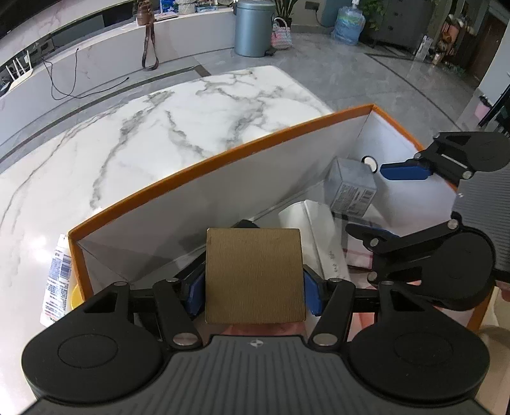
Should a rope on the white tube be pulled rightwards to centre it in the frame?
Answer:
yes
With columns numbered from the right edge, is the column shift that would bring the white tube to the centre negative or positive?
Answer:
negative
